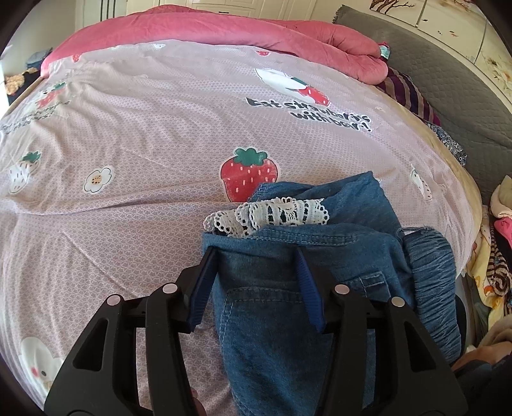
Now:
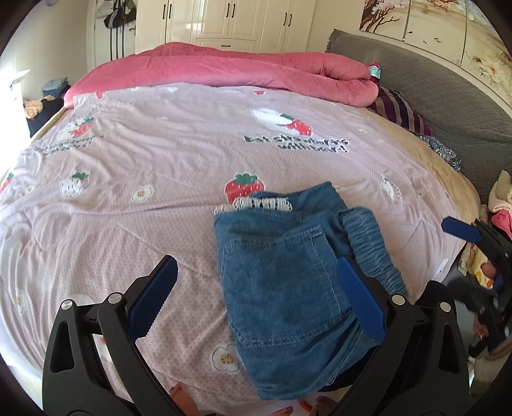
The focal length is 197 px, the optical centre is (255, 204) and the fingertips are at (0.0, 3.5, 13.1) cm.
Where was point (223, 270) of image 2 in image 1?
[224, 333]
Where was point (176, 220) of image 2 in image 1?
[142, 227]
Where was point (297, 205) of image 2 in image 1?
[335, 210]
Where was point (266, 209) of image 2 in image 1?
[291, 224]
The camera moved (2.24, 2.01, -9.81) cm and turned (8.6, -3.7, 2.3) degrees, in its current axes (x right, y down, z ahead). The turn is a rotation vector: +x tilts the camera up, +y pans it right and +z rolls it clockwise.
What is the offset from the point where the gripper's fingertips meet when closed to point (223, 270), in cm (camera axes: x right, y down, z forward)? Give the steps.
Same point in image 1: (224, 333)
Lens distortion: too large to triangulate
Depth ≈ 17.1 cm
Right of the camera ≈ -2.9 cm
Down from the camera ≈ 6.1 cm
From the fingertips = (right, down, depth) − fingertips = (-2.9, 6.1, 17.1) − (0.0, 3.5, 13.1) = (-2.9, 2.6, 4.0) cm
Would closing now pinch that exact spot? no
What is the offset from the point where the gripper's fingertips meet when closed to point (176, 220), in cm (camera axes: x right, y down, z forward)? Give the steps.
Same point in image 1: (142, 227)
Lens distortion: noticeable, but triangulation still works here
Without the rotation = (142, 227) rotated by (-8.6, 3.7, -2.3) degrees = (157, 261)
Parallax in y = 261 − 220 = 41 px
Pixels from centre = 261 − 204 = 57 px
Depth = (focal length × move down − pixels from centre × move ahead) / parallax = (197 × 2.01 − 57 × (-9.81)) / 41 = (395.97 − (-559.17)) / 41 = 955.14 / 41 = 23.3 cm
Right of the camera ≈ -10.0 cm
Down from the camera ≈ 2.0 cm
From the fingertips = (right, down, depth) − fingertips = (-10.0, 2.0, 23.3) − (0.0, 3.5, 13.1) = (-10.0, -1.5, 10.2) cm
Would closing now pinch that exact spot? no
